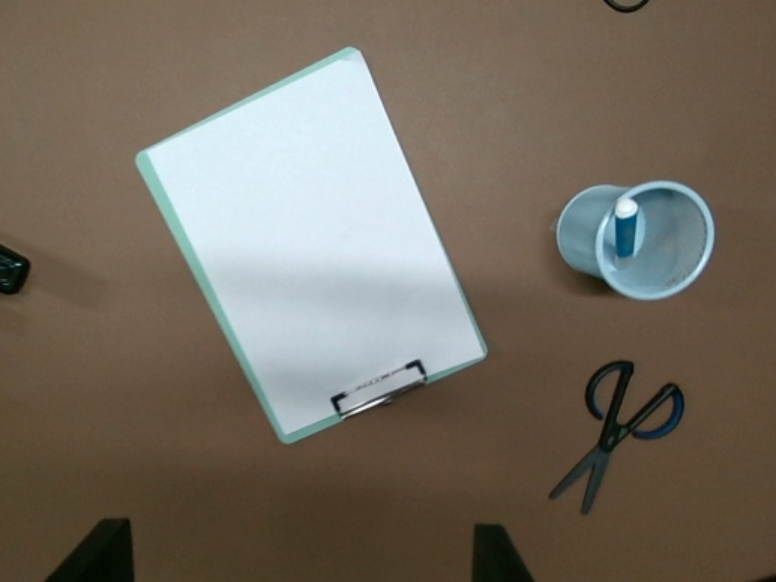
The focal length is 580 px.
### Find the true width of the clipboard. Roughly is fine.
22 centimeters

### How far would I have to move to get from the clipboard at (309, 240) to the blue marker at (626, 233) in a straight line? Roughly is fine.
27 centimeters

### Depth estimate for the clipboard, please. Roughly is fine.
54 centimeters

